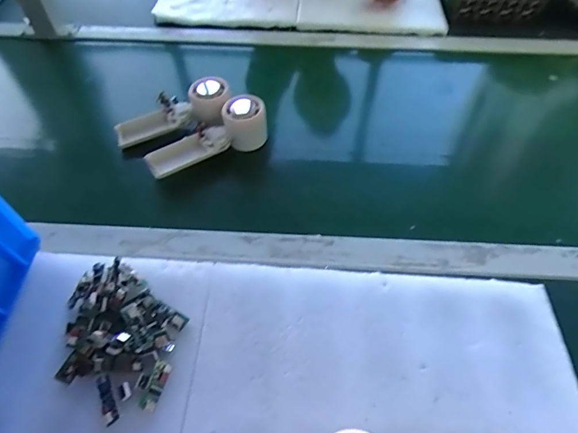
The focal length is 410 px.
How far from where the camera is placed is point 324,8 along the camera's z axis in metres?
0.791

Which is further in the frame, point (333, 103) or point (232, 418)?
point (333, 103)

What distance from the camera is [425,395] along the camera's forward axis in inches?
13.58

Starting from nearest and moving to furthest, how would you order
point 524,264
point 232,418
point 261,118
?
point 232,418, point 524,264, point 261,118

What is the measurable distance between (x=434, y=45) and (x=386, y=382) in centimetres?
64.5

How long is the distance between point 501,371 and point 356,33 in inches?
24.08

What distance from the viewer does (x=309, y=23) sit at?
771mm

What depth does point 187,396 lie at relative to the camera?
1.130 feet

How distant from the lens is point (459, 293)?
40.3 centimetres

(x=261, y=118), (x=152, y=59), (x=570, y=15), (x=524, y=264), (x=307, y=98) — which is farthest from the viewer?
(x=307, y=98)

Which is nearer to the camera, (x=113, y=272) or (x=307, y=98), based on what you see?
(x=113, y=272)

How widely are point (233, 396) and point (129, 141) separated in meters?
0.382

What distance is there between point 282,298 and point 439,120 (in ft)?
6.149

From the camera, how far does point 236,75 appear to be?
1.173 metres

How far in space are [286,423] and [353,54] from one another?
1.328 m

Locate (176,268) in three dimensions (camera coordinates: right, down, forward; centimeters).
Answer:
(-11.3, 5.3, 41.4)

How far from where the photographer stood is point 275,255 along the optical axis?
462 mm

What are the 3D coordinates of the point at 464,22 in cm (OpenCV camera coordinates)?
(34.1, -37.9, 79.4)

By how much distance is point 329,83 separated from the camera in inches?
55.03

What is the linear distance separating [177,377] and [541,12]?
90.2cm

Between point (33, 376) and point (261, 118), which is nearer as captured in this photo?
point (33, 376)

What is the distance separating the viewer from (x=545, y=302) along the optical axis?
398 millimetres

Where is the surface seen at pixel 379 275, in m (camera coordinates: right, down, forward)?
(0.092, 0.060, 0.416)
